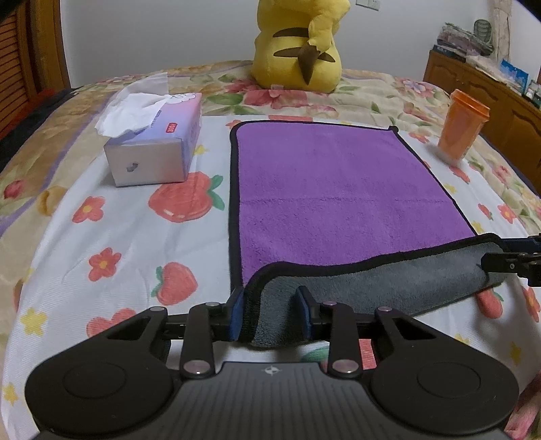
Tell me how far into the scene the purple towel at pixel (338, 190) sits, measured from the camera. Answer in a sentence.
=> The purple towel at pixel (338, 190) sits 0.263 metres from the camera.
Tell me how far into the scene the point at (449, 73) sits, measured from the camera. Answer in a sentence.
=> The point at (449, 73) sits 1.117 metres from the camera.
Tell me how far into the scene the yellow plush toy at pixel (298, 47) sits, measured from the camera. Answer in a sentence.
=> The yellow plush toy at pixel (298, 47) sits 0.463 metres from the camera.
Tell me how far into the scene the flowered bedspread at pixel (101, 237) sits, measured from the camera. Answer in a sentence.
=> The flowered bedspread at pixel (101, 237) sits 0.196 metres from the camera.
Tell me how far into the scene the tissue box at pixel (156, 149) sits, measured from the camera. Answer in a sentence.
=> The tissue box at pixel (156, 149) sits 0.221 metres from the camera.
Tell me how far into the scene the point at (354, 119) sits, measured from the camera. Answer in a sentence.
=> The point at (354, 119) sits 0.468 metres from the camera.
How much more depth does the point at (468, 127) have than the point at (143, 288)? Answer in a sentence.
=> Along the optical axis, the point at (468, 127) is offset behind the point at (143, 288) by 0.131 metres.
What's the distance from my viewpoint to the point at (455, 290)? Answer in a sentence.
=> The z-distance from the camera to the point at (455, 290) is 0.175 metres.
